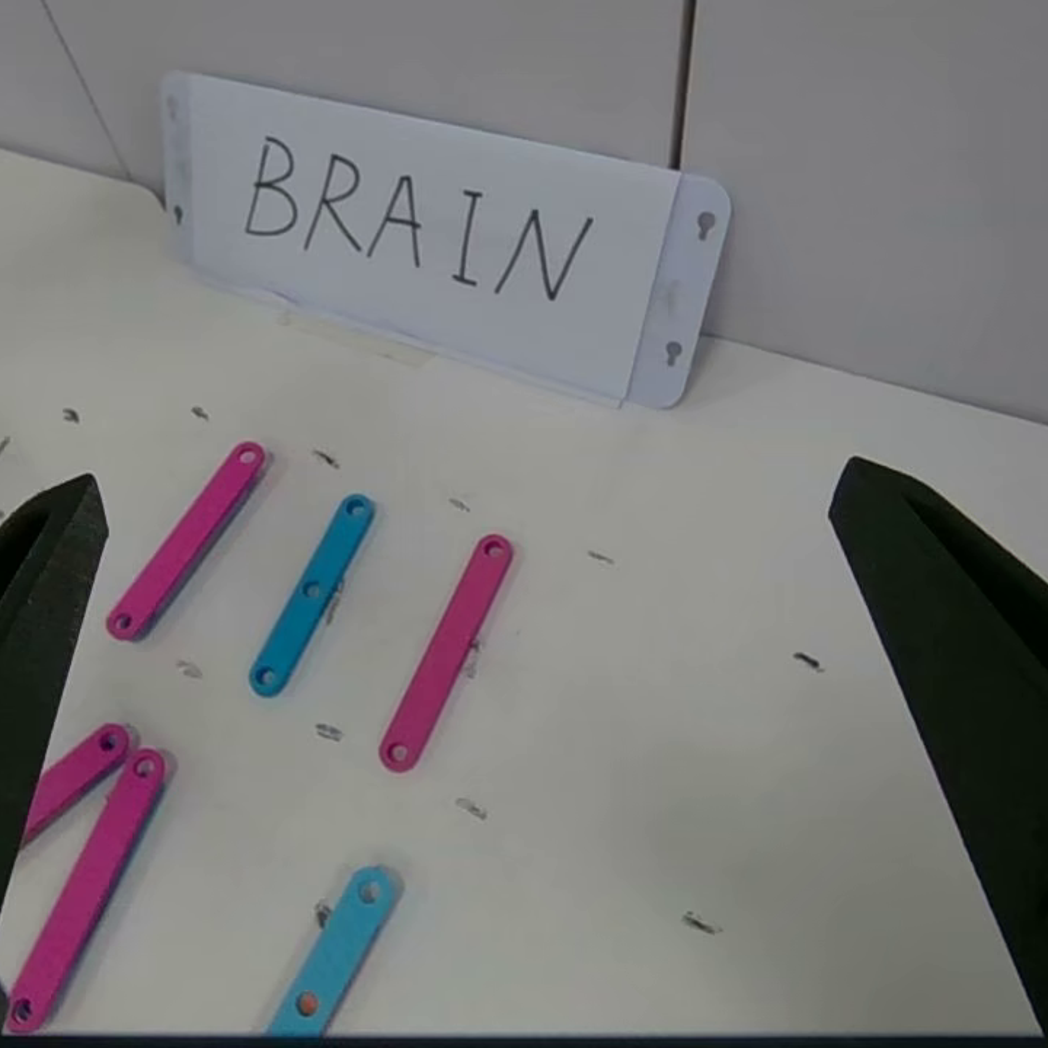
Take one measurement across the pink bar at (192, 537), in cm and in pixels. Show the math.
Physical size ≈ 13.0 cm
Edge pixels: (118, 637), (260, 446)
Size in the image = √((260 - 118)² + (637 - 446)²) = 238 px
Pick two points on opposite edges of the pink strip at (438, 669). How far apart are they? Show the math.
Physical size ≈ 13.0 cm
Edge pixels: (390, 770), (503, 537)
Size in the image = √((503 - 390)² + (770 - 537)²) = 259 px
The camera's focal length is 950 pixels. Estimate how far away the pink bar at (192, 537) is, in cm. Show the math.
Distance = focal length × physical size / size in the image = 950 × 13.0 / 238 = 51.9 cm
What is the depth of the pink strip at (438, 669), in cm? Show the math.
Distance = focal length × physical size / size in the image = 950 × 13.0 / 259 = 47.7 cm
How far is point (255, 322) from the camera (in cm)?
59.5
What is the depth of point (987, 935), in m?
0.364
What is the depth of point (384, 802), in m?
0.431
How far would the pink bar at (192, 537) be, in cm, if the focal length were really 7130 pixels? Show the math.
Distance = focal length × physical size / size in the image = 7130 × 13.0 / 238 = 389.5 cm
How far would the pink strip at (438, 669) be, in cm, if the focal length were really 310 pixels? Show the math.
Distance = focal length × physical size / size in the image = 310 × 13.0 / 259 = 15.6 cm
